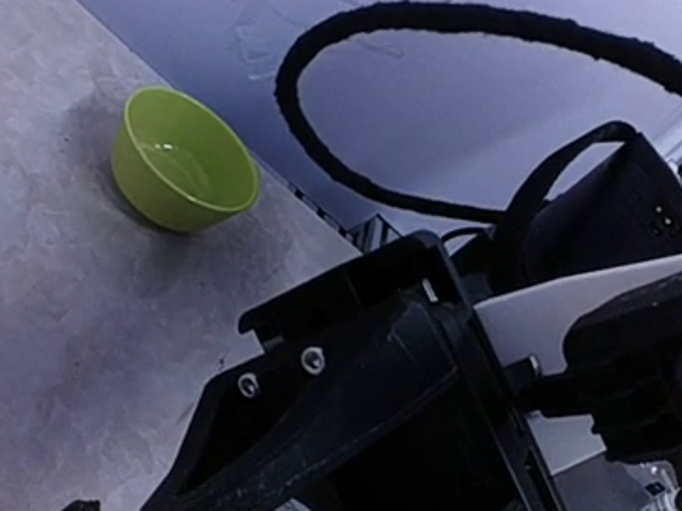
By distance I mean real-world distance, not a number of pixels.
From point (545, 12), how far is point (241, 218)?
0.345 m

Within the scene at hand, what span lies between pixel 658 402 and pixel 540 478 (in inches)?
1.97

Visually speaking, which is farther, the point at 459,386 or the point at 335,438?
the point at 459,386

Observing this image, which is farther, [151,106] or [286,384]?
[151,106]

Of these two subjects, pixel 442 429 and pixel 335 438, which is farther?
pixel 442 429

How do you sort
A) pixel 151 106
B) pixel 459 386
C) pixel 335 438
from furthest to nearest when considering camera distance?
pixel 151 106, pixel 459 386, pixel 335 438

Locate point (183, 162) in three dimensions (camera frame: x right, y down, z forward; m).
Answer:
(-0.119, -0.069, 0.487)

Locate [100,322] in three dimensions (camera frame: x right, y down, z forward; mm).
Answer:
(-137, 39, 362)

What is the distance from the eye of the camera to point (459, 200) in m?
0.695

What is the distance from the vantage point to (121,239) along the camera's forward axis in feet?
1.361

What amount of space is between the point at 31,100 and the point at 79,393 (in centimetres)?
22.0

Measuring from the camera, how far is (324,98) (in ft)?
2.146

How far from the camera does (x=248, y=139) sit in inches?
27.13

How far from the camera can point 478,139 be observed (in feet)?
2.157

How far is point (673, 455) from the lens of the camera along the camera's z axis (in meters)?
0.119

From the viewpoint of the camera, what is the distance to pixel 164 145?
0.479 metres

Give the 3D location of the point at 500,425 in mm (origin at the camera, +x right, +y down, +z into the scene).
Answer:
(37, 40, 148)

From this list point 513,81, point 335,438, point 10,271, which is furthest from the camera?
point 513,81

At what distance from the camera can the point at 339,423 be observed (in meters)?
0.119

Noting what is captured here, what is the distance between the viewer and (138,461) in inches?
12.70

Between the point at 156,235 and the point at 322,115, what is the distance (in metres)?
0.277

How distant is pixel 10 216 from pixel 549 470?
321 millimetres

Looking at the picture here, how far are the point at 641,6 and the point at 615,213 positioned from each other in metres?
0.477
